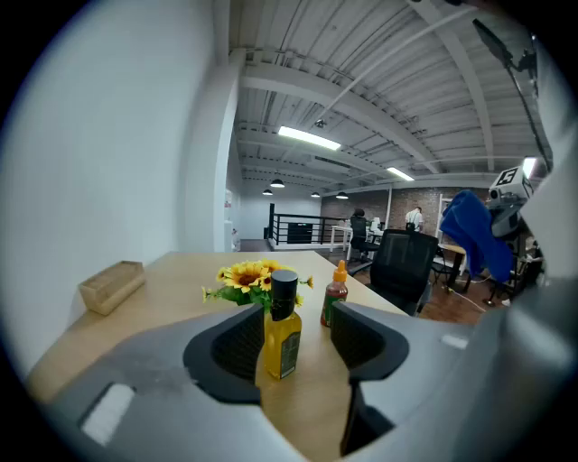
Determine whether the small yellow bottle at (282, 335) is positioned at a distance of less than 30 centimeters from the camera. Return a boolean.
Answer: true
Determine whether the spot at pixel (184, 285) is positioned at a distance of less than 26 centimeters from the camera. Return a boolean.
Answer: false
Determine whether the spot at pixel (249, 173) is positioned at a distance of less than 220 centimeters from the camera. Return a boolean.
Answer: false
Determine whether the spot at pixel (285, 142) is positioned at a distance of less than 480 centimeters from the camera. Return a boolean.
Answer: true
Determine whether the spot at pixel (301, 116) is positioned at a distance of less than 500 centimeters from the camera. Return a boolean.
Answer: true
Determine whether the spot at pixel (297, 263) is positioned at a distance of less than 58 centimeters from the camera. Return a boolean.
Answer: false
